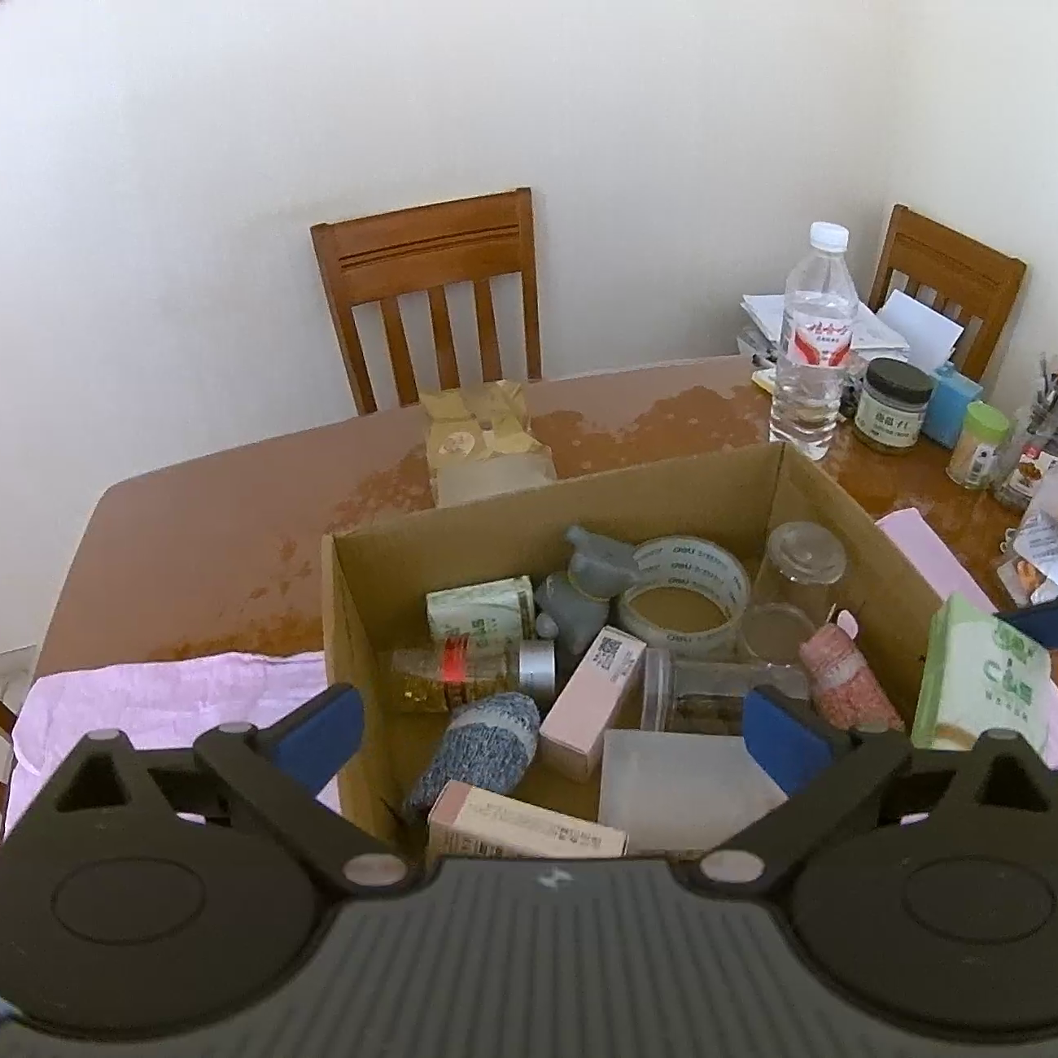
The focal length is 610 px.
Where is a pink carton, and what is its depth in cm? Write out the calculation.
Position in the image: (592, 705)
Opposite edges: (557, 769), (626, 633)
Apparent size = sqrt((626 - 557)**2 + (769 - 633)**2) = 153 px
Physical size ~ 8.5 cm
Depth = focal length * physical size / apparent size = 610 * 8.5 / 153 = 33.9 cm
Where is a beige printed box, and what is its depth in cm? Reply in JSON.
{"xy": [521, 827], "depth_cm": 22.3}
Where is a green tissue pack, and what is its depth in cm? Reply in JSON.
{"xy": [977, 684], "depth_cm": 13.6}
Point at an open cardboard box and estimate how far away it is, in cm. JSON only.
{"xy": [561, 509], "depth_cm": 34.4}
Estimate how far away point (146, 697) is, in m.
0.347
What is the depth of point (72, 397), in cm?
87.7
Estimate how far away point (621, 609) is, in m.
0.352
